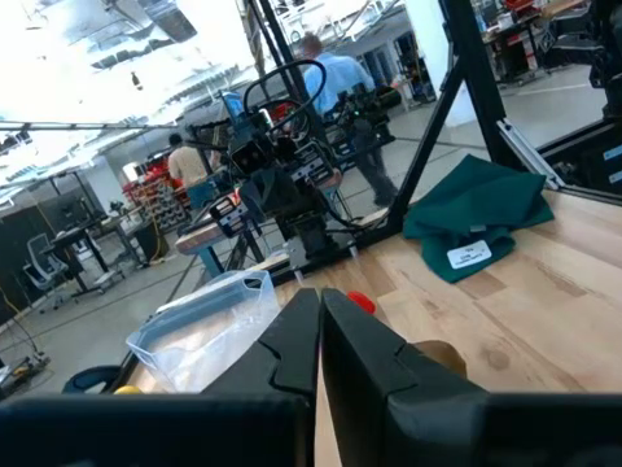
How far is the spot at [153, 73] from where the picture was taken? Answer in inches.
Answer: I'd say 189.2 in.
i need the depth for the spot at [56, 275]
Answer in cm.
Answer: It's about 489.3 cm away.
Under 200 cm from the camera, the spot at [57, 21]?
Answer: no
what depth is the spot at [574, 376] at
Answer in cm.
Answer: Roughly 32.7 cm from the viewpoint.
